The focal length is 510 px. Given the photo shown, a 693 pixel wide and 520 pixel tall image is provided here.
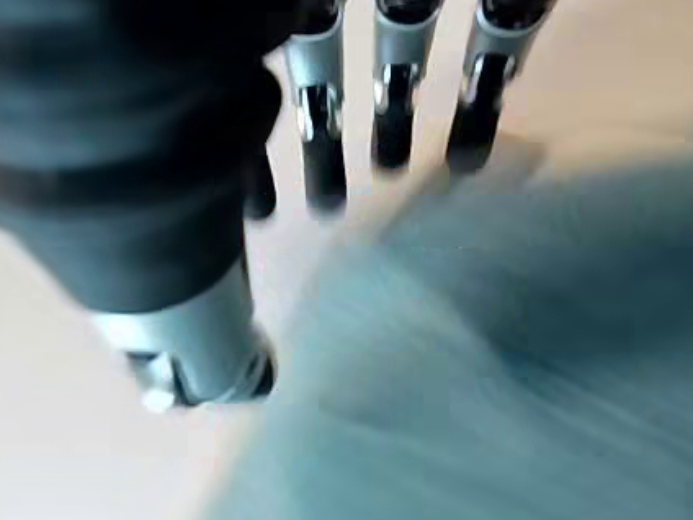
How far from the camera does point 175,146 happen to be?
60 millimetres

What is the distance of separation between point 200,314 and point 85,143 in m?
0.047

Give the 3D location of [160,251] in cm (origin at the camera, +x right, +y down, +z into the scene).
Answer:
(-2.7, -0.1, 7.3)

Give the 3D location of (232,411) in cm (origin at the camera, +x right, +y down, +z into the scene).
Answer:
(-8.2, 10.9, 36.8)

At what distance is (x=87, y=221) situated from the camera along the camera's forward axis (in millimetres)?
63

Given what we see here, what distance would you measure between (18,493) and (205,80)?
1.304 feet

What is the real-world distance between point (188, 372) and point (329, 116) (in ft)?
0.289

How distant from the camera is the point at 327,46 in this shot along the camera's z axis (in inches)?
5.24

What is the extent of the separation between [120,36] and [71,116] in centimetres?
1.1

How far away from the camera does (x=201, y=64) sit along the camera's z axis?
0.055 m

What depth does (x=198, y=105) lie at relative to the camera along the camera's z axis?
0.059 metres

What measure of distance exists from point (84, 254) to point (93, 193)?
0.040 ft

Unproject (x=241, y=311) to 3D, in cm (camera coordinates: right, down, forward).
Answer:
(-2.7, 1.3, 12.9)

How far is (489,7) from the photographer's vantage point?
149 millimetres

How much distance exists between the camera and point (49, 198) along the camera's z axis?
5.9cm

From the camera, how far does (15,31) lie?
0.147 ft

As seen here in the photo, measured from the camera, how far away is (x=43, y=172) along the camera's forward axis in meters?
0.057
